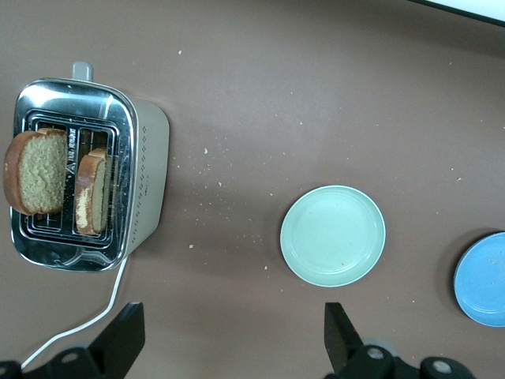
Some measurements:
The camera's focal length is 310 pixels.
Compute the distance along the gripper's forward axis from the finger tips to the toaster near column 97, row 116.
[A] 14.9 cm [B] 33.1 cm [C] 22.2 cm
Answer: C
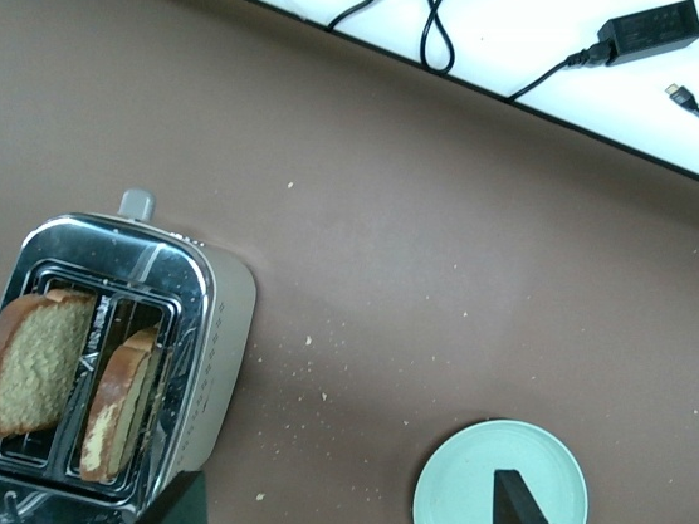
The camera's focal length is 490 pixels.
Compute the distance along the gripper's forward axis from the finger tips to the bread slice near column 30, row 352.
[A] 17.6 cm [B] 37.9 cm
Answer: A
